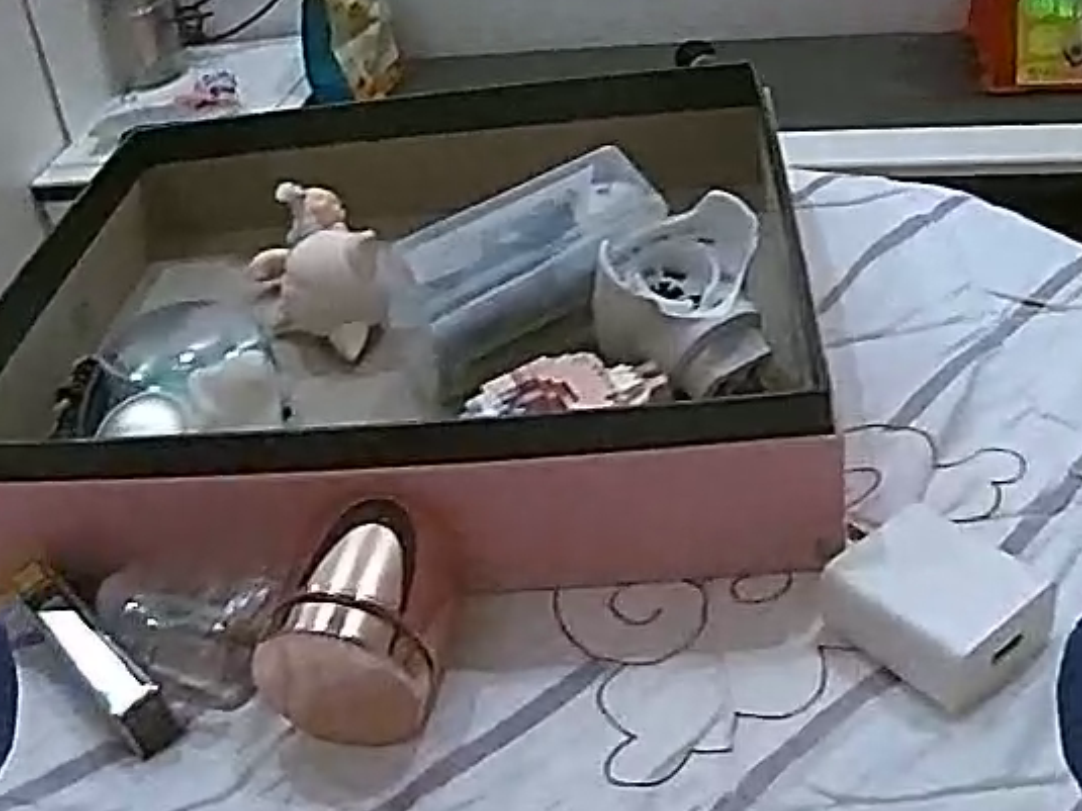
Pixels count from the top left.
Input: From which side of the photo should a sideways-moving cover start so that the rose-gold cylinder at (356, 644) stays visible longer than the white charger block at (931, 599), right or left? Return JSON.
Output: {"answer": "right"}
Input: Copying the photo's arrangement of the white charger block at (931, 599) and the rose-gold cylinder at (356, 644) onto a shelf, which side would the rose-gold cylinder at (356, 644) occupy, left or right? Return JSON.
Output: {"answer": "left"}
